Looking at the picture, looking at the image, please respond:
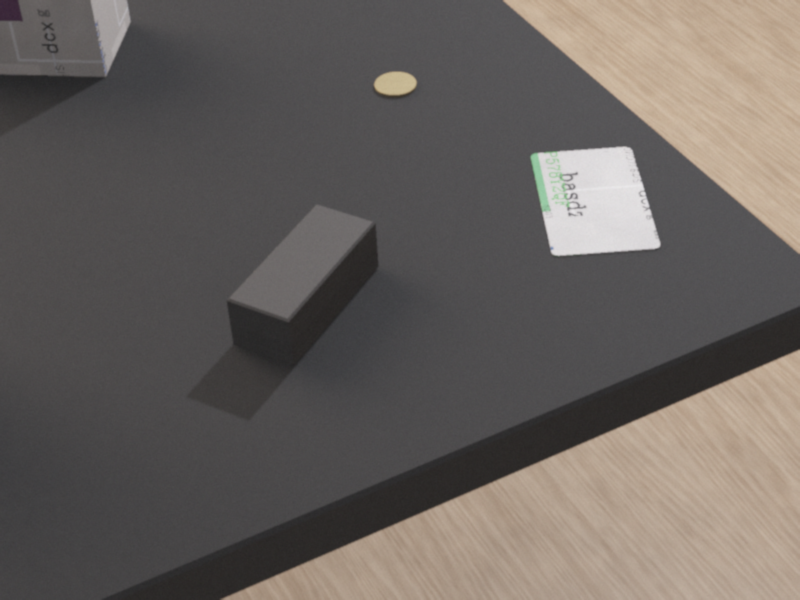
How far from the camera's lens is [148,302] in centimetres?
75.3

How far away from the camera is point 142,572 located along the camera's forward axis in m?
0.628

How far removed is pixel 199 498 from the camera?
0.656 metres

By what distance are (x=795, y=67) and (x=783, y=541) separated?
903 millimetres

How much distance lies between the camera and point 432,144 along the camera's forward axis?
2.764 ft

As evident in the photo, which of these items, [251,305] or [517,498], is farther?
[517,498]

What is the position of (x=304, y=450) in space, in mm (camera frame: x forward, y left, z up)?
(675, 41, -65)

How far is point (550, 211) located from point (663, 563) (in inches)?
34.48

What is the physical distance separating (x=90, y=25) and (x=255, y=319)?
266 millimetres

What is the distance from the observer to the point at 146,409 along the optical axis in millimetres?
698

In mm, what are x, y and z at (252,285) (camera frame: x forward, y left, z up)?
(714, 68, 7)

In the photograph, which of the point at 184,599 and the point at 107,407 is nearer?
the point at 184,599

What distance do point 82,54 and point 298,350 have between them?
0.283m

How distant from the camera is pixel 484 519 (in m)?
1.641

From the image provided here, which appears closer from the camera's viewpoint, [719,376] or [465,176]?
[719,376]

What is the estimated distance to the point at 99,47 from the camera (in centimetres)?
89.3

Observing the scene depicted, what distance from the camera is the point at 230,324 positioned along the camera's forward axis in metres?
0.718
